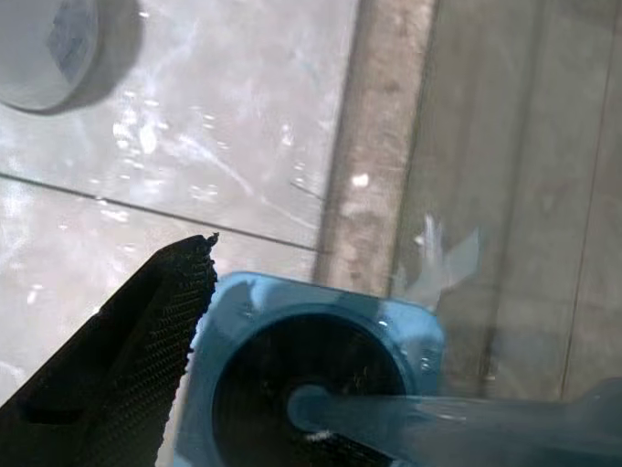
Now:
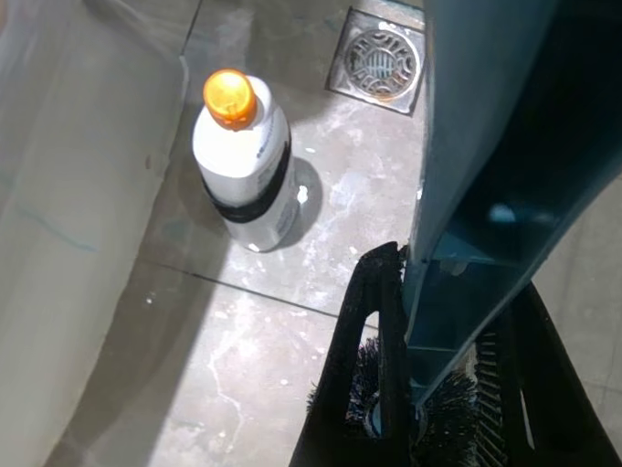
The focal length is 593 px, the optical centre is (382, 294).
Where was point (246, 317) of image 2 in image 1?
[21, 224]
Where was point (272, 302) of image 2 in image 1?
[67, 199]
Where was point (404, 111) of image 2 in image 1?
out of view
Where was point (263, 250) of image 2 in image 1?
[42, 110]
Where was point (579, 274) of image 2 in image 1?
[536, 144]
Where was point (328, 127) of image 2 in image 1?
out of view
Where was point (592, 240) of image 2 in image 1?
[549, 97]
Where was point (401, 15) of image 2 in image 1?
out of view
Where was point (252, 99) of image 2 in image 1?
out of view
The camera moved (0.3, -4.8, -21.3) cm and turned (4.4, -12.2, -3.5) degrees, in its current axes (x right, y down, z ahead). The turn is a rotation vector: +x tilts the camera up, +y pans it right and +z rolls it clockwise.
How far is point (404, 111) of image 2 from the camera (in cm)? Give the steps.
Match in image 1: out of view, so can't triangulate
Depth by eye ≈ 65.9 cm
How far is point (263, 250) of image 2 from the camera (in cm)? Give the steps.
Match in image 1: (42, 110)
Lens distortion: small
Corrected for the turn = (42, 110) rotated by (-4.4, 12.2, 3.5) degrees = (207, 158)
Parallax in y = 158 - 250 = -92 px
Pixels from centre = 158 - 294 = -136 px
Depth = (focal length · move down - pixels from centre · move ahead) / parallax = (593 · (-4.8) - (-136) · (-21.3)) / (-92) = (-2846.4 - 2896.8) / (-92) = -5743.2 / (-92) = 62.4 cm
